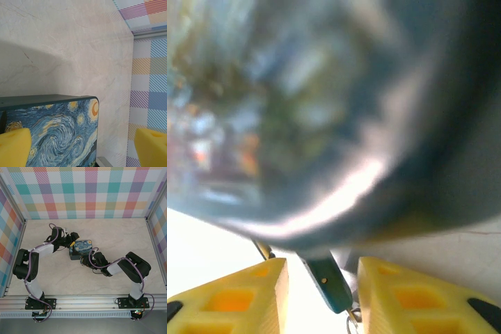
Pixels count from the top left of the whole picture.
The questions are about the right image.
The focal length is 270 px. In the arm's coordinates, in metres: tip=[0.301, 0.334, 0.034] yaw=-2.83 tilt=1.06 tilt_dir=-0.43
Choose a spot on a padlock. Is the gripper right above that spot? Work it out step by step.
Padlock: at (328, 285)
Going straight down, the gripper lands at: (322, 271)
Offset right in the image ≈ -0.002 m
Offset up in the image ≈ -0.006 m
Image right, in the arm's axes = (cos(yaw), sin(yaw)) = (cos(-2.83), sin(-2.83)) = (-0.952, -0.307)
Image up, in the arm's axes = (-sin(yaw), cos(yaw)) = (0.307, -0.952)
Move = offset right × image right + offset up × image up = -0.002 × (-0.952, -0.307) + (-0.006) × (0.307, -0.952) = (0.000, 0.006) m
Goal = tip + move = (0.301, 0.334) + (0.000, 0.006) = (0.301, 0.340) m
Length of the move = √(0.000² + 0.006²) = 0.006 m
Lined up (within 0.02 m)? 0.006 < 0.02, so yes
